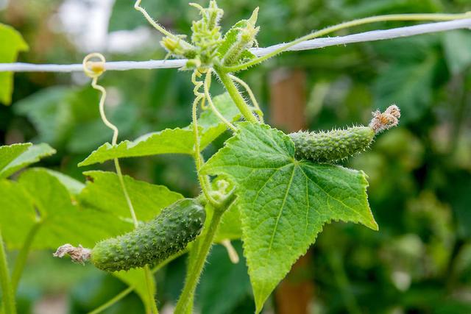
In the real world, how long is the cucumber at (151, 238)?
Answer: Maybe 4.9cm.
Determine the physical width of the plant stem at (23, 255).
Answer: roughly 0.5cm
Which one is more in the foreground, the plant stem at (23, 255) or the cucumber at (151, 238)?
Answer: That's the cucumber.
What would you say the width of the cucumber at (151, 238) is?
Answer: Maybe 1.6cm.
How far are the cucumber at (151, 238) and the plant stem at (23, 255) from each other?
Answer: Somewhere around 13.4cm.
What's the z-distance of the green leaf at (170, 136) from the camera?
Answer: Looks like 38.4cm.
